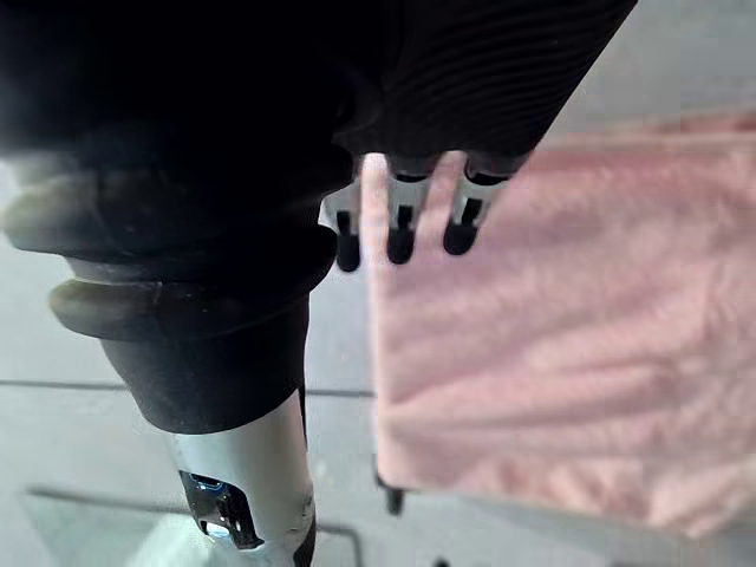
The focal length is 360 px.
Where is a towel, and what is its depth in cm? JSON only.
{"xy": [567, 343], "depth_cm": 25.6}
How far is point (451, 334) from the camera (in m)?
0.281
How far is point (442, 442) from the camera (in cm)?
31.4
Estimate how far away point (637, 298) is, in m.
0.265
